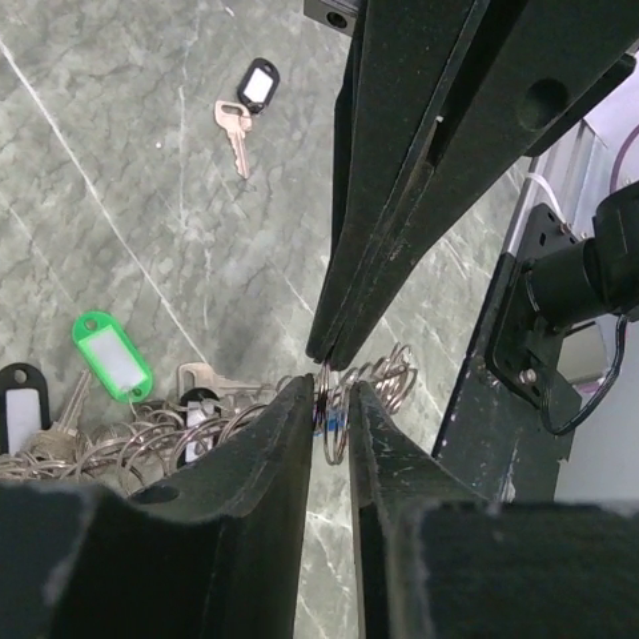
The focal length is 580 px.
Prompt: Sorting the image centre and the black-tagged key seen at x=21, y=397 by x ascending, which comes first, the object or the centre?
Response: the object

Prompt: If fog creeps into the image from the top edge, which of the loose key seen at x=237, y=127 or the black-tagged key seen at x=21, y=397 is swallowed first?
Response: the loose key

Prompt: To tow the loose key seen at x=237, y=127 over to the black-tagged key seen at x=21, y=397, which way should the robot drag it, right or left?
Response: left

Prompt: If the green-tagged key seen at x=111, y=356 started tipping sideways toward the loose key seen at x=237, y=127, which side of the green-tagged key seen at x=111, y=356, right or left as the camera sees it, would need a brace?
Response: right

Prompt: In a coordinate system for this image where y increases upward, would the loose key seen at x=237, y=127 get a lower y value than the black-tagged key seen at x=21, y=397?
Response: no

